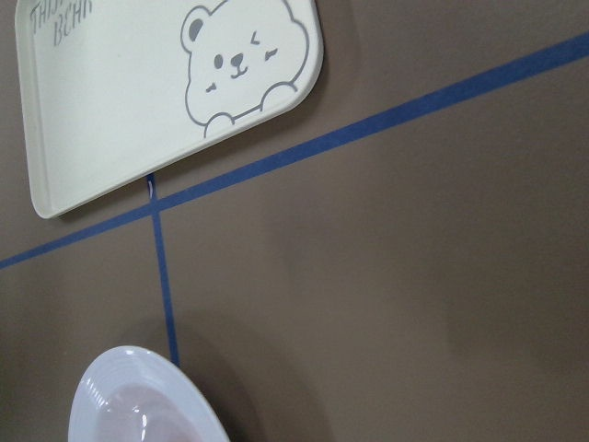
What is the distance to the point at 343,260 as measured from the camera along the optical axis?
0.821 feet

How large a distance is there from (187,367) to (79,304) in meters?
0.169

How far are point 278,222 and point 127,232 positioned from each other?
171 mm

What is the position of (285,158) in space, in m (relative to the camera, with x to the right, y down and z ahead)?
(-0.006, -0.039, 0.275)

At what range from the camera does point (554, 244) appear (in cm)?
18.7

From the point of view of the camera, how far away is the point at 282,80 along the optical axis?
27.3 centimetres

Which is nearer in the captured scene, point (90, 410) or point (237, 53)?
point (237, 53)

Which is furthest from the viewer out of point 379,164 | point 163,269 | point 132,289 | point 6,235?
point 6,235

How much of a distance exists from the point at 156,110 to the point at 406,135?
217mm

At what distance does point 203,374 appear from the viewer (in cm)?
32.1

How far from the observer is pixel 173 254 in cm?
34.2

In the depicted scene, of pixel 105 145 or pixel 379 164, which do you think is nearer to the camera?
pixel 379 164

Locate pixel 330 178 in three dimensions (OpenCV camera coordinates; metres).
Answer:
(0.021, -0.025, 0.255)

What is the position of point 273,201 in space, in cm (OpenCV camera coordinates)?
(-1.4, -1.2, 28.1)

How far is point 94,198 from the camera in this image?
39.3 cm

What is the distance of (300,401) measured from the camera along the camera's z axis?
269 millimetres

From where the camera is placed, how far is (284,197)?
276 mm

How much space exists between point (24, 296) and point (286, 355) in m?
0.398

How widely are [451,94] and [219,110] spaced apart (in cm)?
16.3

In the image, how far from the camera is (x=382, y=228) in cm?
23.6

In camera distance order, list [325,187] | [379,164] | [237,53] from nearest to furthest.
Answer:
1. [379,164]
2. [325,187]
3. [237,53]

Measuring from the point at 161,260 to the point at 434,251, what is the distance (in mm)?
226

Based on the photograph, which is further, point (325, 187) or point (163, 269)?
point (163, 269)
